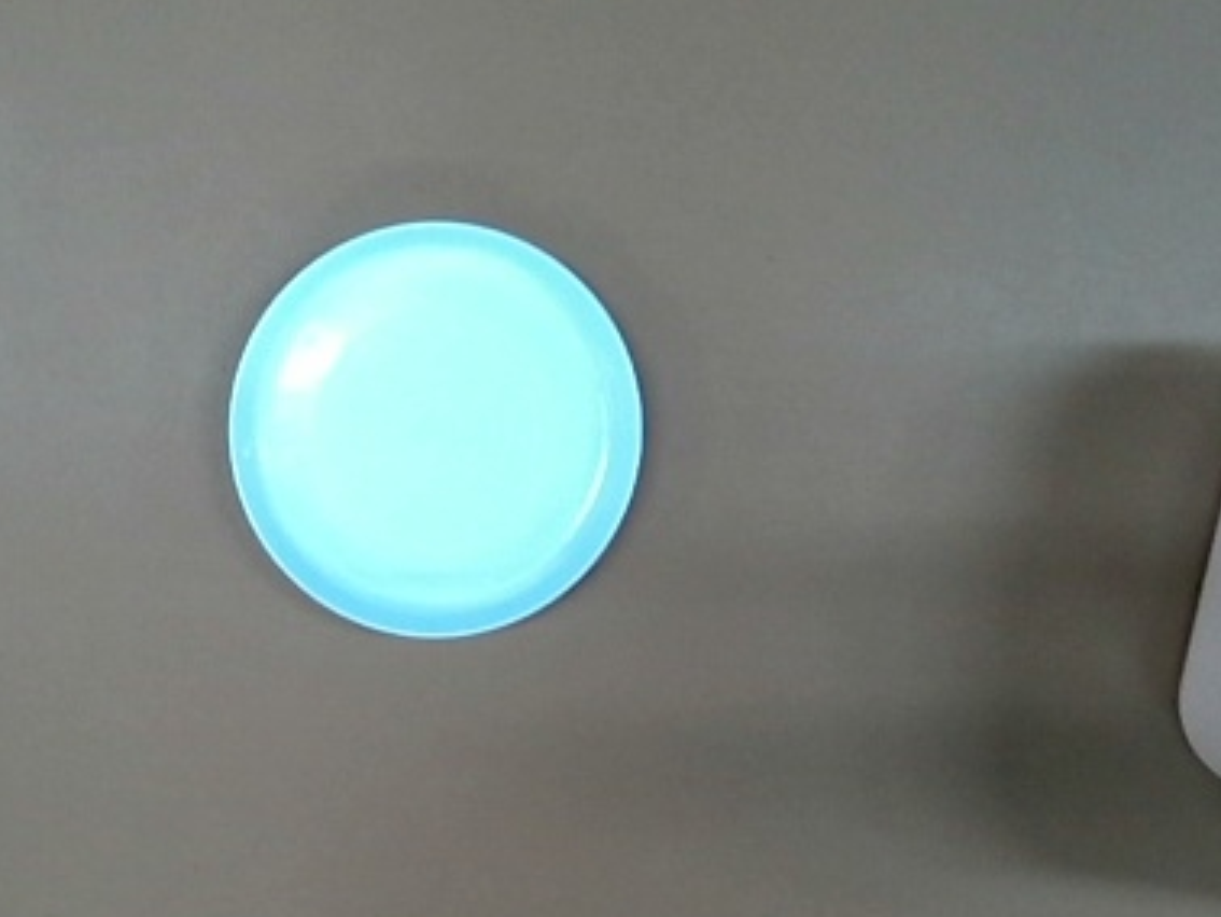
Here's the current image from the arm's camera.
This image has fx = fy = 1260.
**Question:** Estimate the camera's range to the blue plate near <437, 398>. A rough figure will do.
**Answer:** The camera is 57cm from the blue plate near <437, 398>.

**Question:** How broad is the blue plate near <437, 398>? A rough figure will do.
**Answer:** Just about 18cm.

